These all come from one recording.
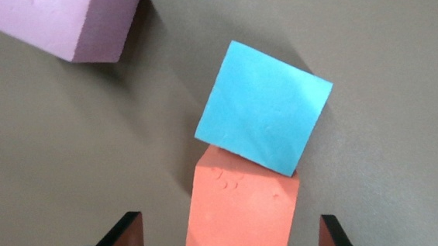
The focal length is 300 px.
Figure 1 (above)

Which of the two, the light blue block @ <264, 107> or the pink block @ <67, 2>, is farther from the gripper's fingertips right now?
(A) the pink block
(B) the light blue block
A
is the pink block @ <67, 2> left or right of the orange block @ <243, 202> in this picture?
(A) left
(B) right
A
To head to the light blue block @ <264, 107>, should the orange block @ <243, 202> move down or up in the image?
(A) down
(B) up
B
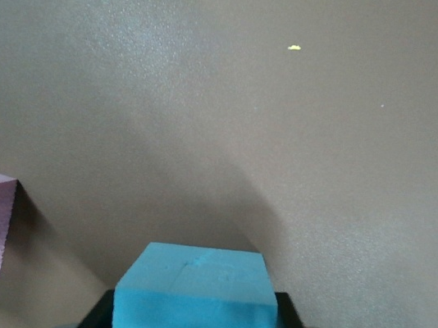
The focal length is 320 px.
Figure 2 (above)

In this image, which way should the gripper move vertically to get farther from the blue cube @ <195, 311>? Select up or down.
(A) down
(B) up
A
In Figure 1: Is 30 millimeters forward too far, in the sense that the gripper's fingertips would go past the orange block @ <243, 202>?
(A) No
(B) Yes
B
